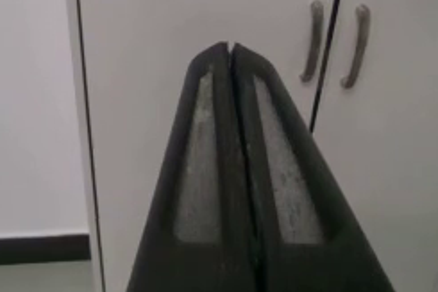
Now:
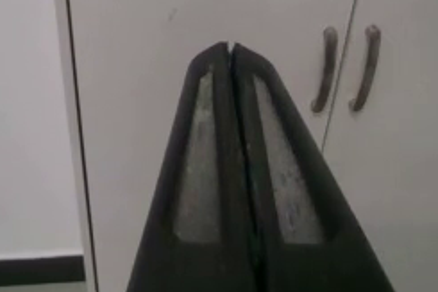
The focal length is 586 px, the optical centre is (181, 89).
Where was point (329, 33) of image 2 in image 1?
[316, 6]
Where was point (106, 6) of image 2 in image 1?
out of view
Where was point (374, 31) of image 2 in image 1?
[364, 10]
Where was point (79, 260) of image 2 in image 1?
[85, 239]
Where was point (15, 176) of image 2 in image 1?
[22, 155]
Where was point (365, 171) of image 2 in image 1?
[354, 141]
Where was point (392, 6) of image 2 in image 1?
out of view
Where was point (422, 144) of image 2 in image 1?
[407, 115]
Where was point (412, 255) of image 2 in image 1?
[399, 225]
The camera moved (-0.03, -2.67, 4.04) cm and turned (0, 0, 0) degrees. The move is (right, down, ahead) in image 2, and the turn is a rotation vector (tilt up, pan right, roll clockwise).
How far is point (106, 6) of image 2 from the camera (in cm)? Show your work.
Match in image 1: out of view, so can't triangulate
Depth by eye ~ 44.0 cm
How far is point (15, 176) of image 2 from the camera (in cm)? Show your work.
Match in image 1: (22, 155)
Lens distortion: small
Corrected for the turn = (22, 155) rotated by (0, 0, 0) degrees = (22, 155)
Disparity in y = 155 - 176 = -21 px
Pixels from centre = 155 - 89 = 66 px
Depth = (focal length * move down - pixels from centre * move ahead) / disparity = (586 * (-2.67) - 66 * 4.04) / (-21) = (-1564.62 - 266.64) / (-21) = -1831.26 / (-21) = 87.2 cm
